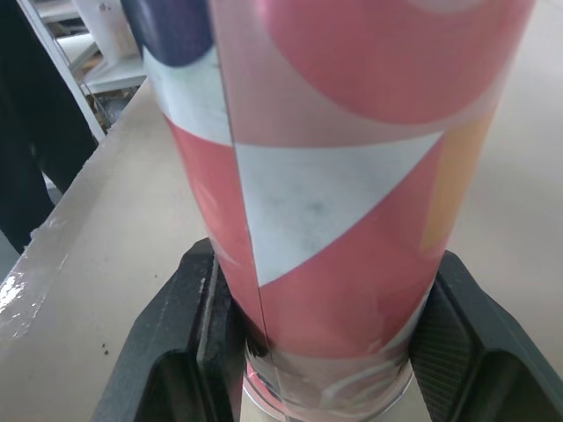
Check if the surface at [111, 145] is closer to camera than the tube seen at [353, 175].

no

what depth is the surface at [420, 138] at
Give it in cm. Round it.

Somewhere near 5 cm.

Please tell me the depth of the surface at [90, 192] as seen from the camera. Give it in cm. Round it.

About 20 cm from the camera.

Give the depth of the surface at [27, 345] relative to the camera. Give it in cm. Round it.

It's 13 cm away.

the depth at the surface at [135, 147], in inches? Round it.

About 9 in from the camera.

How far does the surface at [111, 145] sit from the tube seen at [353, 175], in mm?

Somewhere around 232 mm.

